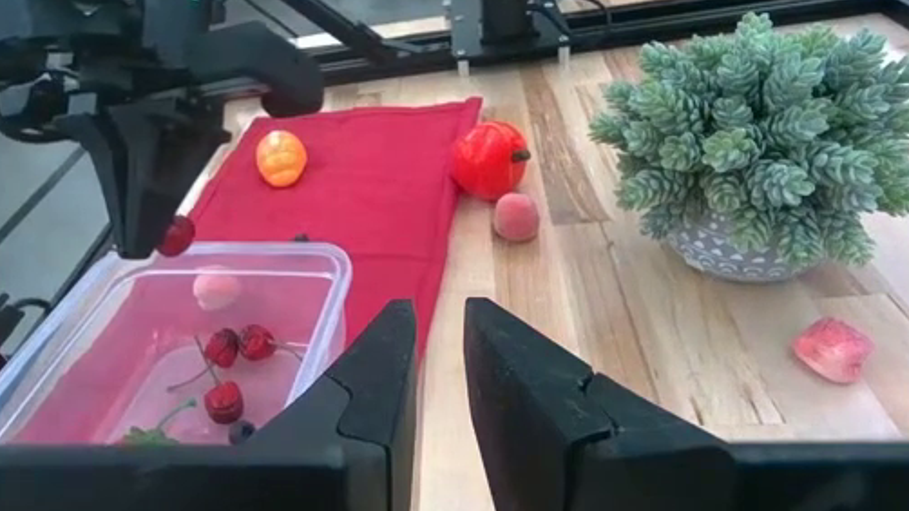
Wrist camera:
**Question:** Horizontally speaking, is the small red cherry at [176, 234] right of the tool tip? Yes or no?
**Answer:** No.

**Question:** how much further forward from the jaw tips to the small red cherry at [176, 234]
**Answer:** About 194 mm, forward only.

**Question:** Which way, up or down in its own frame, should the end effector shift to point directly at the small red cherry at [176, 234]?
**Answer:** The gripper should go down.

